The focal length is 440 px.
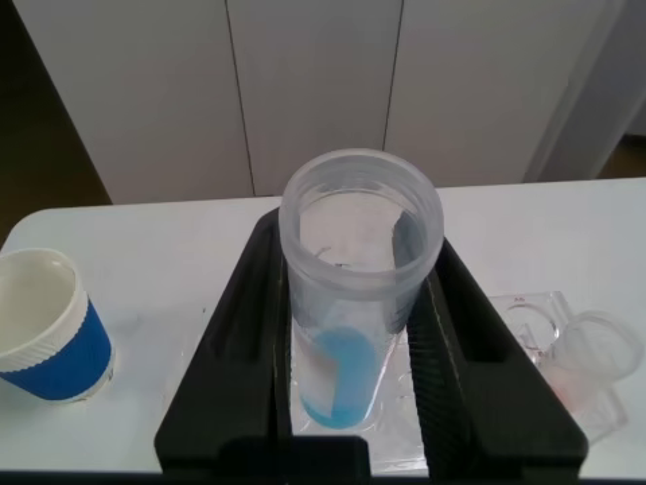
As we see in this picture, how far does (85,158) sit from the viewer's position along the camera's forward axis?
1.699 meters

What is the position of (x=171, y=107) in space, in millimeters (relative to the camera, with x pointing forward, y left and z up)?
(1043, 370, 331)

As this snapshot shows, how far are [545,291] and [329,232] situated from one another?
30.0cm

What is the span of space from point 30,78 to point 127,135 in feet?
5.085

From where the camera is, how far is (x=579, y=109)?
1134 millimetres

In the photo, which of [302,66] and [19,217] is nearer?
[302,66]

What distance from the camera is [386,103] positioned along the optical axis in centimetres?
114.7

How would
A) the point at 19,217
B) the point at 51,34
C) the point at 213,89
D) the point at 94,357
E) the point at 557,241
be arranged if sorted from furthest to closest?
the point at 19,217, the point at 213,89, the point at 51,34, the point at 557,241, the point at 94,357

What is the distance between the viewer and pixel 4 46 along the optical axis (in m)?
2.317

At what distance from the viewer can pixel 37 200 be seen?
5.088 ft

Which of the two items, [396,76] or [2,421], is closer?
[2,421]

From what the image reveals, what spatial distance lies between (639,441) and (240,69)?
1.026 meters

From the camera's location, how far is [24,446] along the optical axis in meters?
0.272

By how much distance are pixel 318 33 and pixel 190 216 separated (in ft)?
2.510

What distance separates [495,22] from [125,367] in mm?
921

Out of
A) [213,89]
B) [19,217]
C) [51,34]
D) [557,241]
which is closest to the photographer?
[557,241]

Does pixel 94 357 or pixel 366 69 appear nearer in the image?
pixel 94 357

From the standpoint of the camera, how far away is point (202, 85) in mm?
1037

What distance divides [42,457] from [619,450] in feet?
1.193

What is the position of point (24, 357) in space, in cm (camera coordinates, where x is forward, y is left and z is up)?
(22.8, 16.3, -6.3)

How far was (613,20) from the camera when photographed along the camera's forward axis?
0.787 meters

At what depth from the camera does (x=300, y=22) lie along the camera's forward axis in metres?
0.983

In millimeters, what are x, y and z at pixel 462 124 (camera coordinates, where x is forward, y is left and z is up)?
(1069, -337, 286)
